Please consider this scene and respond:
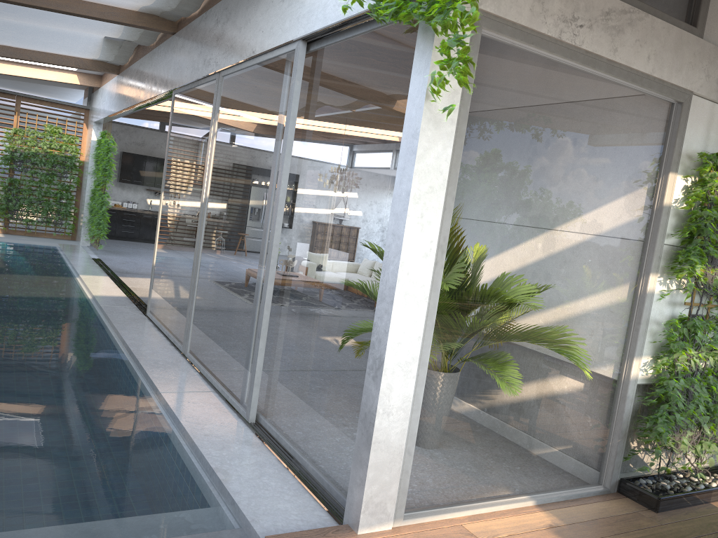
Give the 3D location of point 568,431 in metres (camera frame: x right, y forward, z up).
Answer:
(1.31, 3.89, -1.02)

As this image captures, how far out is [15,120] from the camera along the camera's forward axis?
1362 cm

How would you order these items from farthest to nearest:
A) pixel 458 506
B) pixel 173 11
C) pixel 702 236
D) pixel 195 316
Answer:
pixel 173 11
pixel 195 316
pixel 702 236
pixel 458 506

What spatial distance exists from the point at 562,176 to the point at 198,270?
143 inches

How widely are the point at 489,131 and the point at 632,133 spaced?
1128 mm

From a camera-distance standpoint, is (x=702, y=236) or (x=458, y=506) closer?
(x=458, y=506)

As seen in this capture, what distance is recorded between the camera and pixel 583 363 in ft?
12.7

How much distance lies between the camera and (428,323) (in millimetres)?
3157

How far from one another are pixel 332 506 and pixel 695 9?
3713mm

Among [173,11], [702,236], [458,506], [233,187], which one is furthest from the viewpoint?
[173,11]

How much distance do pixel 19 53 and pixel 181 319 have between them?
694 cm

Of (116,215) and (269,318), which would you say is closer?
(269,318)

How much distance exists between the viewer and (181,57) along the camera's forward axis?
7.13 meters

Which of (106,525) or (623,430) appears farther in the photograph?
(623,430)

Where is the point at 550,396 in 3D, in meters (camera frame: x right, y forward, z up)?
(1.16, 3.76, -0.77)

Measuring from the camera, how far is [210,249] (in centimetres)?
565

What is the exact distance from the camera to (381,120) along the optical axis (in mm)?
3433

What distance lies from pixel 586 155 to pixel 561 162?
0.21m

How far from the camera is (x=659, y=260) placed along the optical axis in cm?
402

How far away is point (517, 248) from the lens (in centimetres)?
344

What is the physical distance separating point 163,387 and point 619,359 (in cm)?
343

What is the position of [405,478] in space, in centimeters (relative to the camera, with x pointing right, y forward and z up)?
(24, 324, -109)

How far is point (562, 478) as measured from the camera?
393 cm
